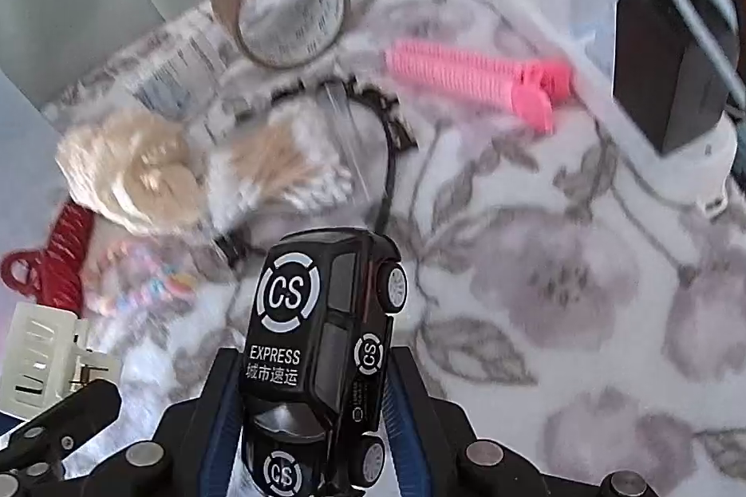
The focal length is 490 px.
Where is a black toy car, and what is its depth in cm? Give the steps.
Location: (331, 287)
Edge pixels: (242, 359), (384, 377)
Apparent size = √((384 - 242)² + (377 - 359)²) = 143 px
Real size ≈ 3.2 cm
Depth = focal length · real size / apparent size = 490 · 3.2 / 143 = 11.0 cm
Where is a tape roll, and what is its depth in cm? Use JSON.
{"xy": [282, 2], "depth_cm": 40.2}
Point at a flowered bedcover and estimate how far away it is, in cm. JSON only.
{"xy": [593, 319], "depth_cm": 17.4}
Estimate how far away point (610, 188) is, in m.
0.198
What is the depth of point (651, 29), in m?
0.131
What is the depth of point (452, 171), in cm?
23.9
